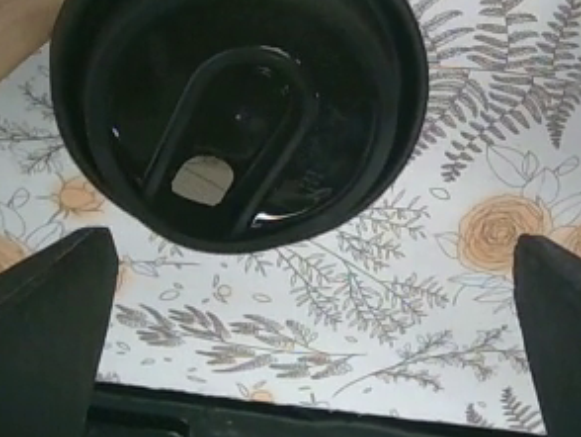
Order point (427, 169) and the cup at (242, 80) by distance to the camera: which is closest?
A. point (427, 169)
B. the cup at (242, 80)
B. the cup at (242, 80)

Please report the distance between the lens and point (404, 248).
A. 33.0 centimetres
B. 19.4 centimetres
A. 33.0 centimetres

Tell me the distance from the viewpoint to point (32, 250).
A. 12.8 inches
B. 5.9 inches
A. 12.8 inches

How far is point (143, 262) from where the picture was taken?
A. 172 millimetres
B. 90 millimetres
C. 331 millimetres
C. 331 millimetres

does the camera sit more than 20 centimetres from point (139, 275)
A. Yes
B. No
A. Yes

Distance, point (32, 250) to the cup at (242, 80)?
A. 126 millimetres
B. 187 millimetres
B. 187 millimetres

